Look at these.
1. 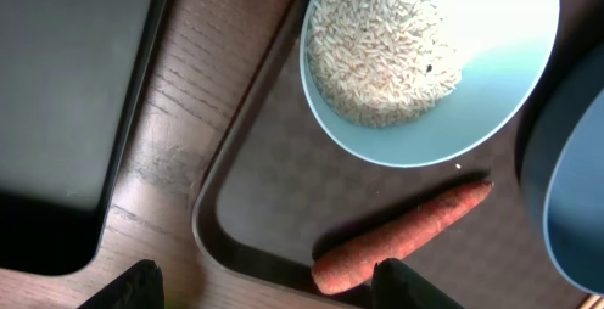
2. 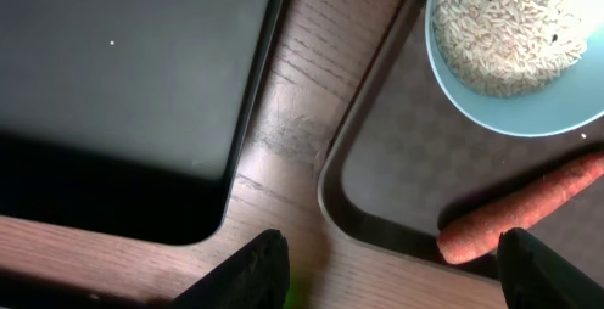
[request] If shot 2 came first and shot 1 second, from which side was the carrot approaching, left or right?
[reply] right
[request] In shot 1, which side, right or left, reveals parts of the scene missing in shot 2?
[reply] right
